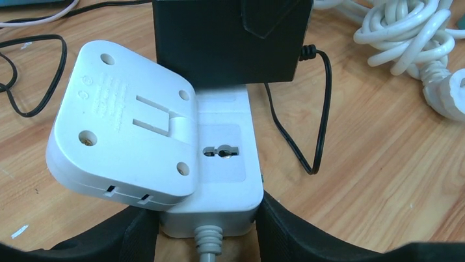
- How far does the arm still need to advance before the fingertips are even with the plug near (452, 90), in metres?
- 0.070 metres along the approach axis.
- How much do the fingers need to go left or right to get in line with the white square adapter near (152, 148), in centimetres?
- Roughly 2.1 centimetres to the left for the white square adapter near (152, 148).
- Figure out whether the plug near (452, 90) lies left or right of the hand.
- The answer is right.
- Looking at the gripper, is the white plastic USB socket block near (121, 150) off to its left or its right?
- Left!
